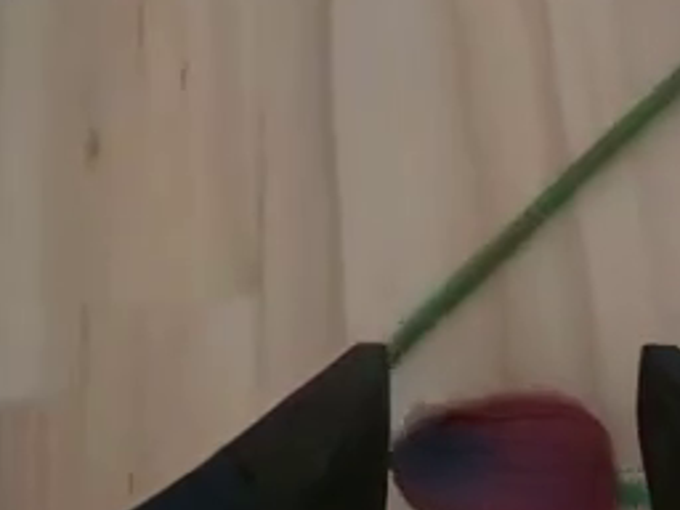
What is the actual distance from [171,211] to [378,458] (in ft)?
0.47

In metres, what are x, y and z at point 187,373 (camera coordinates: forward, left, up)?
(0.215, 0.036, -0.028)

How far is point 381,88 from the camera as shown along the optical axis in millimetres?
215

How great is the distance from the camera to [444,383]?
196mm

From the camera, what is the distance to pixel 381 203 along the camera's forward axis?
0.21 metres

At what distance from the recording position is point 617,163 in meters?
0.19

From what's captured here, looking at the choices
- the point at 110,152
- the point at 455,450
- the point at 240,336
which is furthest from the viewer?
the point at 110,152

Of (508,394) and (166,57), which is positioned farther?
(166,57)

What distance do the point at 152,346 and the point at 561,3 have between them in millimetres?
131

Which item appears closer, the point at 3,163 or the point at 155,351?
the point at 155,351

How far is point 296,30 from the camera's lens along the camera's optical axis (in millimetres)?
225

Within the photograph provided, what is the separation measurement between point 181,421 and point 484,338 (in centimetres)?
7.5

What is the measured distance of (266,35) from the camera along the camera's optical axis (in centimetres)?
22.7

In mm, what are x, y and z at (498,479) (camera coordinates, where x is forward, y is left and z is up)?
(166, -31, -44)

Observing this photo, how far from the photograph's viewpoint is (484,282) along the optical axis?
0.649 ft

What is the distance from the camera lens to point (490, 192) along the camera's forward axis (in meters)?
0.20

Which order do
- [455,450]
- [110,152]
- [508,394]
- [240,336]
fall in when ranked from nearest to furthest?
[455,450] < [508,394] < [240,336] < [110,152]

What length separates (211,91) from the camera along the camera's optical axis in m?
0.23

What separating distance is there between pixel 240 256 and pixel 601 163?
9.0cm

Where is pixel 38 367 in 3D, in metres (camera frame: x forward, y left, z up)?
(0.227, 0.074, -0.028)

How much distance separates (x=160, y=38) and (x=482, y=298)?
11.2cm
